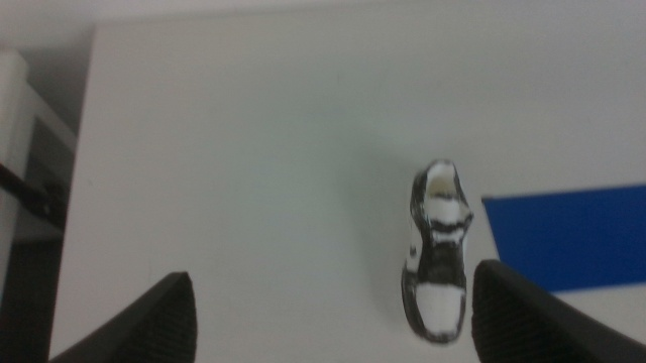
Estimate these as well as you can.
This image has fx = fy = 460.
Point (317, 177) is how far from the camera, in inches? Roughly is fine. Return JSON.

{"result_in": 19}

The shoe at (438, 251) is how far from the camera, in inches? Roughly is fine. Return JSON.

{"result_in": 14}

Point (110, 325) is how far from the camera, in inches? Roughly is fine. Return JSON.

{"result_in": 4}

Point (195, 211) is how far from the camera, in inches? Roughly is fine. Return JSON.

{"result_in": 18}

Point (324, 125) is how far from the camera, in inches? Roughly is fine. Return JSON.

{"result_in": 20}

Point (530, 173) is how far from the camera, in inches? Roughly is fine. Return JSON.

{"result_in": 19}

